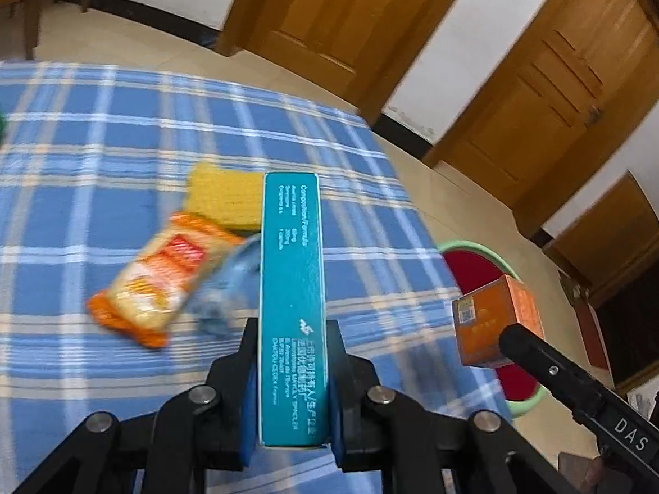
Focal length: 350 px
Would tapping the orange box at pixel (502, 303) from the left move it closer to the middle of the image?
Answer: No.
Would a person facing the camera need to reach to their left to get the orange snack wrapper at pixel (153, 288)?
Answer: No.
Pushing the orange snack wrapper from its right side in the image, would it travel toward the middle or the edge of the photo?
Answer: The edge.
